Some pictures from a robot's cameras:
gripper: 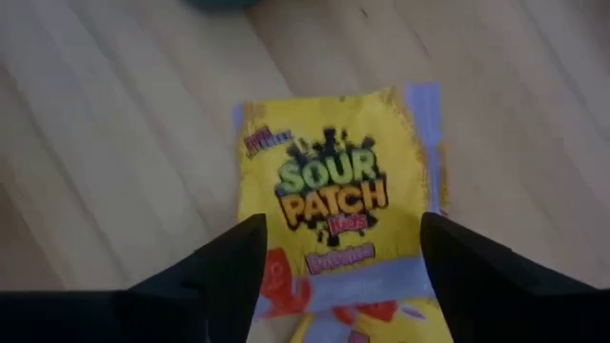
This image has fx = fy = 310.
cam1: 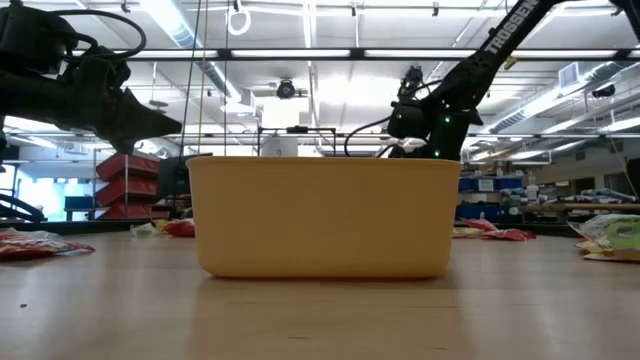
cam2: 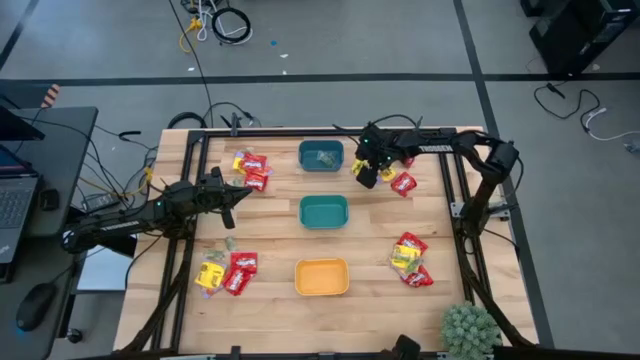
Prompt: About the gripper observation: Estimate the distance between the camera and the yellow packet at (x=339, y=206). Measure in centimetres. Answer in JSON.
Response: {"result_cm": 10.7}

